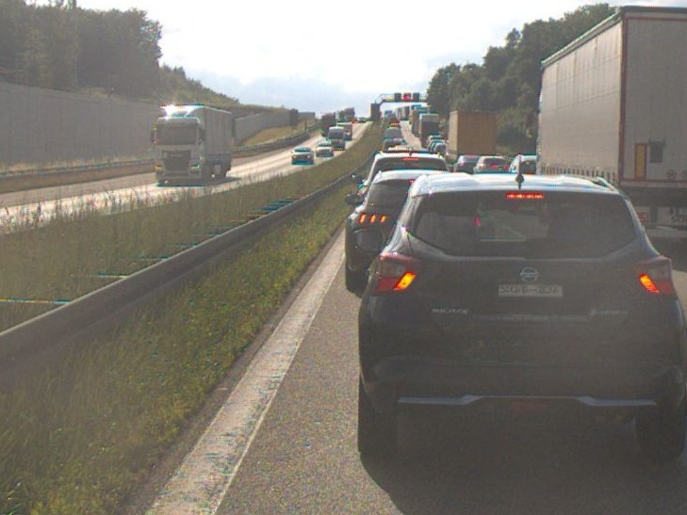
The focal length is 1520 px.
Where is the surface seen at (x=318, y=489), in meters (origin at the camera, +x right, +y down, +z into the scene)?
(-0.12, 1.06, 7.43)

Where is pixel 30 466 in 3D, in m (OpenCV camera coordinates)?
(-1.44, 0.91, 7.18)

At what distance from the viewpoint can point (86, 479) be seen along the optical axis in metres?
6.99

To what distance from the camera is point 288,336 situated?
44.6ft

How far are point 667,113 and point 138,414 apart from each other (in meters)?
17.6

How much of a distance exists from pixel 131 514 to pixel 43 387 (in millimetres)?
1542

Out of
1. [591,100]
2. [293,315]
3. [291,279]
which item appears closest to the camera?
[293,315]

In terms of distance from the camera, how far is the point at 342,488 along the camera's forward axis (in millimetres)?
7348

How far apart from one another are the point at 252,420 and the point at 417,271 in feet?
6.72

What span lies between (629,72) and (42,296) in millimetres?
17079

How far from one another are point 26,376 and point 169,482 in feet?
2.77

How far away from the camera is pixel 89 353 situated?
9.16 m

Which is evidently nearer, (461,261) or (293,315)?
(461,261)

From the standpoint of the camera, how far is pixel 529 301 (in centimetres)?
743

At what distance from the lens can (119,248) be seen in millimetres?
12483

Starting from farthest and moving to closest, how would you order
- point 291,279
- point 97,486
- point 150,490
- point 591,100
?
point 591,100 > point 291,279 > point 150,490 > point 97,486

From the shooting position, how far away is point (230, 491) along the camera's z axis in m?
7.26

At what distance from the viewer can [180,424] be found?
29.6ft

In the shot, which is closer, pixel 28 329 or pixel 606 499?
pixel 606 499

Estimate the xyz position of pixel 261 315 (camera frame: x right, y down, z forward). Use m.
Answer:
(-0.79, 0.54, 14.95)

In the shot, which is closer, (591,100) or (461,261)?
(461,261)

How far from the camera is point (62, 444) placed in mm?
6787

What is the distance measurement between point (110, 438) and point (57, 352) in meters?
0.86
